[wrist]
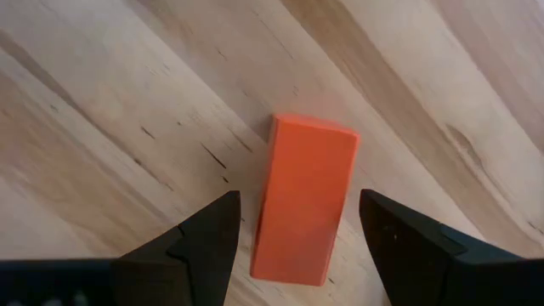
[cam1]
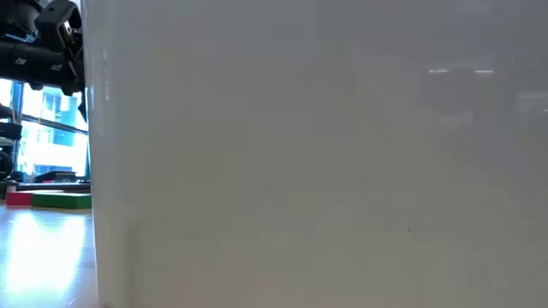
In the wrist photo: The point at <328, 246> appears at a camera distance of 9.8 cm.
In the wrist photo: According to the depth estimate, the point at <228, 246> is 8.7 cm from the camera.
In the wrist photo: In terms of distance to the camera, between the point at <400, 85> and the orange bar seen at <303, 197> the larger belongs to the point at <400, 85>.
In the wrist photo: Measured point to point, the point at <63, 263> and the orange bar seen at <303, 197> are 6.9 cm apart.
